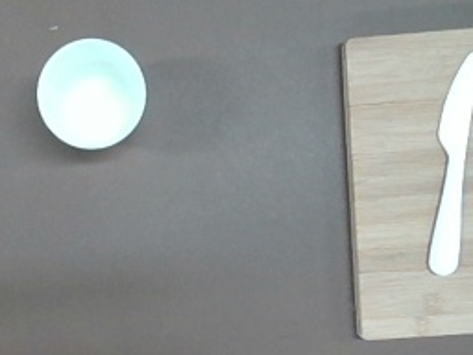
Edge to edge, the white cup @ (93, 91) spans 8 centimeters.
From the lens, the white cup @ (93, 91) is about 55 centimeters away.
